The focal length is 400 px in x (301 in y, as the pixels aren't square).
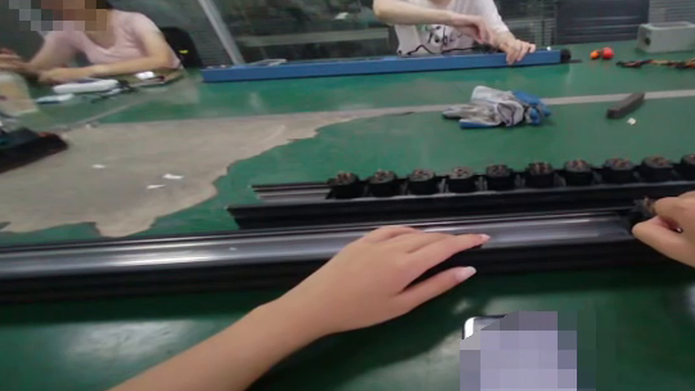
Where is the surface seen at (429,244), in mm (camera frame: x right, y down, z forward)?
(60, 48, 298)

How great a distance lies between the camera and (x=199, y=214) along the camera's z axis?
595 millimetres

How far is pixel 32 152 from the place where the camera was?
932mm

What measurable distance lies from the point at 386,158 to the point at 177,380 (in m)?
0.471

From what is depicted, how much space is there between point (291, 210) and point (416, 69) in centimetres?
99.7

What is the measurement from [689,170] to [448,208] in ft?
0.880

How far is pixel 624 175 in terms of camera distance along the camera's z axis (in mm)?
359

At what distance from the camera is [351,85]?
143.6 centimetres

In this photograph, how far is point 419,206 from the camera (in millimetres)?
428

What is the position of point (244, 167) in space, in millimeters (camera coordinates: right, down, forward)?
(-145, -55, 719)

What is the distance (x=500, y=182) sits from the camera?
1.354 feet

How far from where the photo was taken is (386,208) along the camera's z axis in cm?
44.4

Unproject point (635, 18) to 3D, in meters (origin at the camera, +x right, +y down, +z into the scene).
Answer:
(1.381, -1.190, 1.693)

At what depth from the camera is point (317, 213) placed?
18.52 inches

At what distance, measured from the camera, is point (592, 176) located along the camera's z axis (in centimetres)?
37.4
